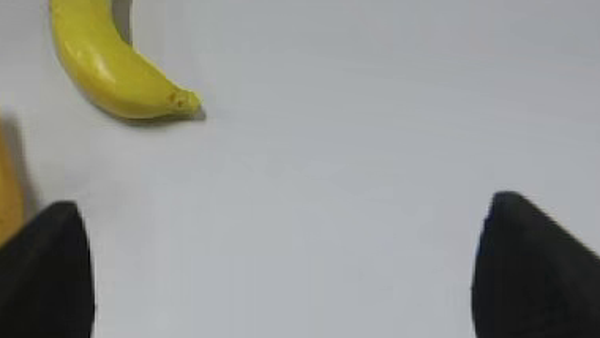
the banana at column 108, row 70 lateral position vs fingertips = 8.4 cm left
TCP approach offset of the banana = 25.4 cm
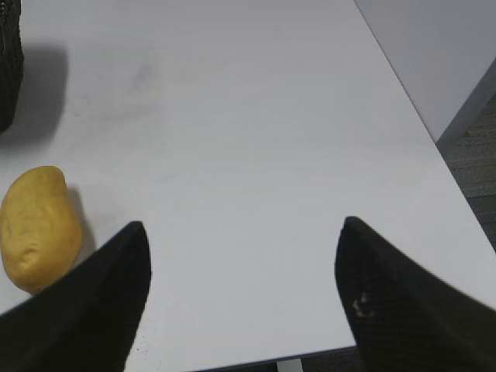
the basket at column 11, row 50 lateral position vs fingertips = 23.8 cm left
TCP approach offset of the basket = 32.2 cm
